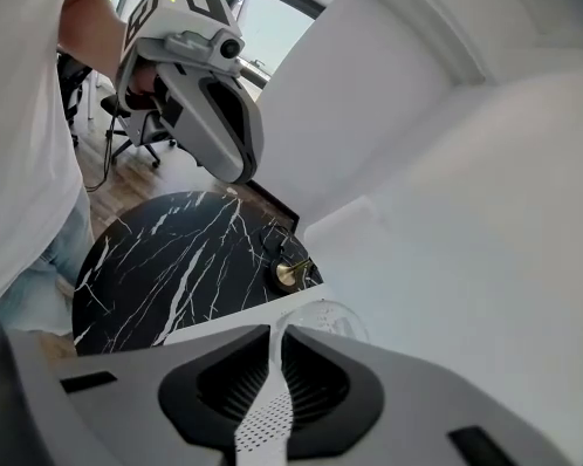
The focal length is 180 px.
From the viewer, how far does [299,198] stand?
6.035ft

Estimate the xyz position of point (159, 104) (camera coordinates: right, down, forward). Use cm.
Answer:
(-9.6, -9.8, 9.7)

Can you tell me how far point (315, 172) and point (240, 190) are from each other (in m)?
0.798

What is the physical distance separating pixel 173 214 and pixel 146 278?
213 mm

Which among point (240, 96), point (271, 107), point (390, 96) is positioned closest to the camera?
point (240, 96)

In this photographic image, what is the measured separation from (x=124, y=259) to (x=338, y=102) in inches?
62.20

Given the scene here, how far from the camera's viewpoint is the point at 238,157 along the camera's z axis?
0.344ft

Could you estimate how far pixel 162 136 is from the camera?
0.132 m

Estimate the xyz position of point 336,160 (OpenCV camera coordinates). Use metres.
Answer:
(0.401, -0.638, 1.499)

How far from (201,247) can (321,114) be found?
1.371m

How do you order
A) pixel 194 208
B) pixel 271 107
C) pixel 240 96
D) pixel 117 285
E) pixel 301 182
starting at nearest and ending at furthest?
pixel 240 96
pixel 117 285
pixel 194 208
pixel 271 107
pixel 301 182

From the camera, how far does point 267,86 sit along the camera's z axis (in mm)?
1214

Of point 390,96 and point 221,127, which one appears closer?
point 221,127

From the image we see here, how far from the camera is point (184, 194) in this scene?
537 millimetres

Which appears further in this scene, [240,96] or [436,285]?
[436,285]

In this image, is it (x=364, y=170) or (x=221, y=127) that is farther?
(x=364, y=170)

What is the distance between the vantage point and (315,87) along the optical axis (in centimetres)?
115.2

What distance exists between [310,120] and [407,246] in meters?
1.239

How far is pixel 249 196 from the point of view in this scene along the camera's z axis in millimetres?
1865

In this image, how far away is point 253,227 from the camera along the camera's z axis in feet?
2.147

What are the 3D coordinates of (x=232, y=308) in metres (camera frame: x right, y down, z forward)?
(-0.160, 0.206, 0.442)

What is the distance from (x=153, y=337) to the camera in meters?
0.287

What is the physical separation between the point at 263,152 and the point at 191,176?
73.1 cm
